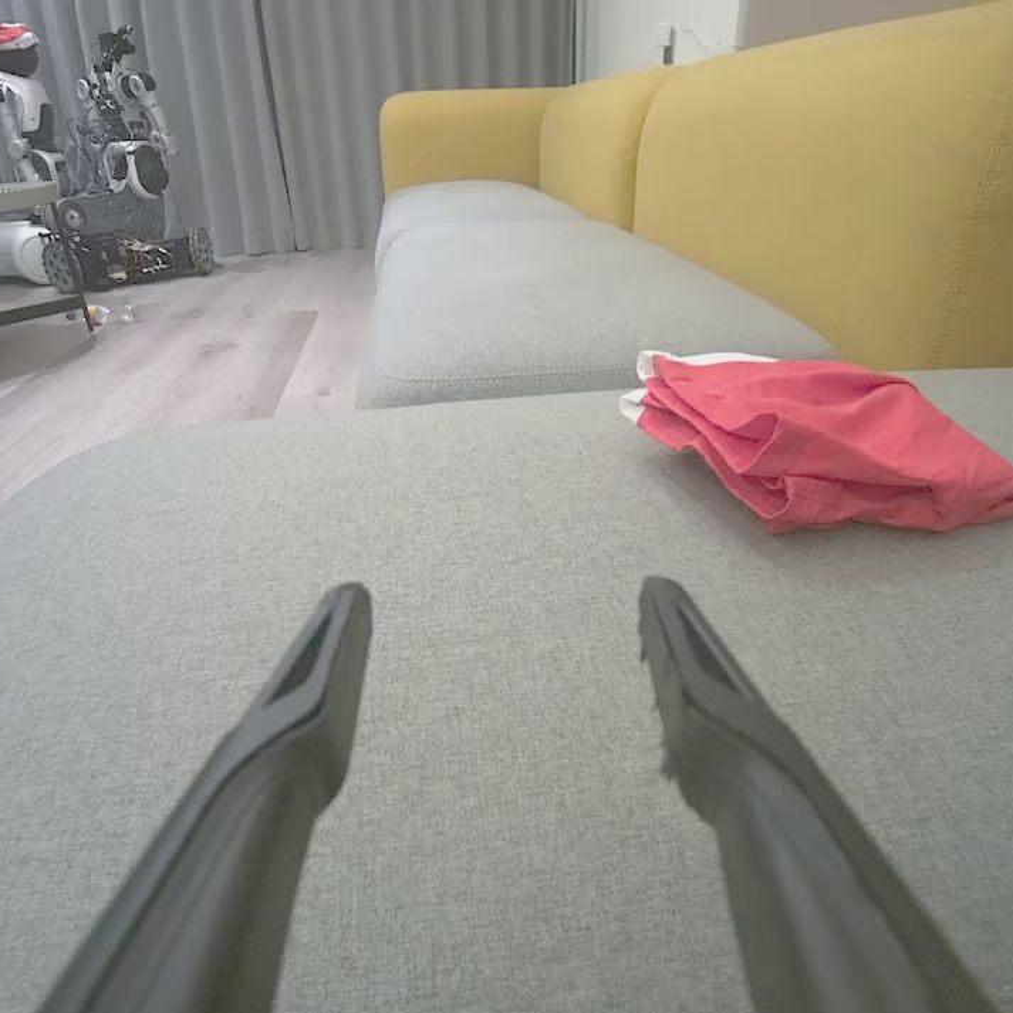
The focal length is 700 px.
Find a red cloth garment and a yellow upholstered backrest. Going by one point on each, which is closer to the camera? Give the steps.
Red cloth garment: pixel (824, 442), depth ≈ 31.4 cm
Yellow upholstered backrest: pixel (938, 175), depth ≈ 68.9 cm
Comparison: 31.4 < 68.9
Answer: red cloth garment
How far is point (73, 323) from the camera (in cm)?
235.0
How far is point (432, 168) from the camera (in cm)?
268.4
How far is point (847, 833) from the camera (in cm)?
6.5
